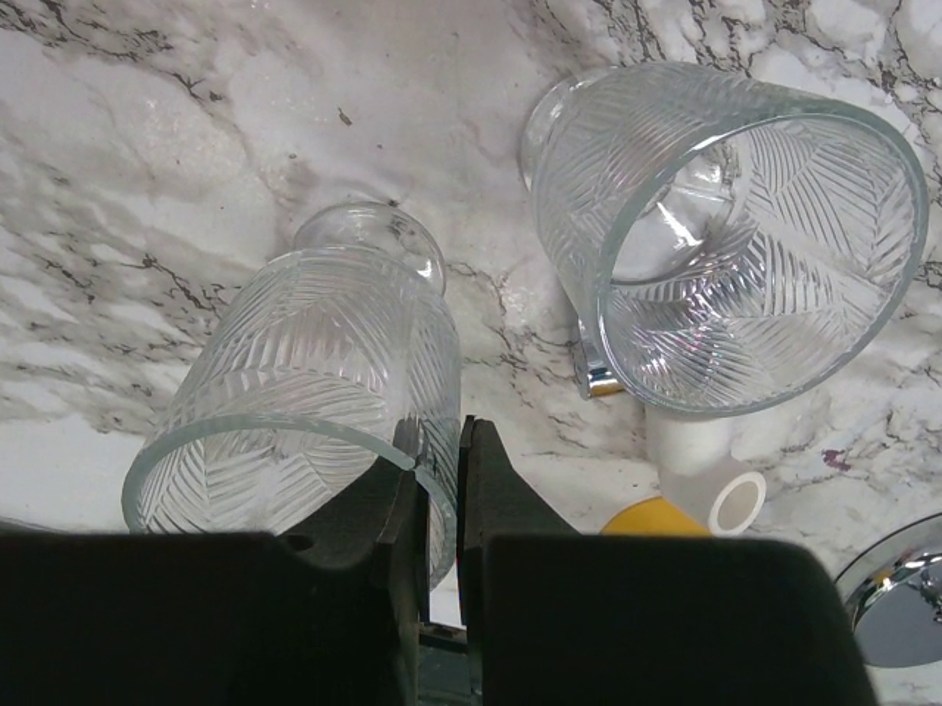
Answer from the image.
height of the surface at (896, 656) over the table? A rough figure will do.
The surface at (896, 656) is 2 cm above the table.
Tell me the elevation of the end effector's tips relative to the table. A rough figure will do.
To bring its tips level with the table, the hand must descend 10 cm.
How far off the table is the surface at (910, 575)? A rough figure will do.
The surface at (910, 575) is 2 cm above the table.
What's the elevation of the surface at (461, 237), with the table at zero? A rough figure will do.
Measured up from the table, the surface at (461, 237) is at 0 cm.
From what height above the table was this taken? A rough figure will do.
The camera is 21 cm above the table.
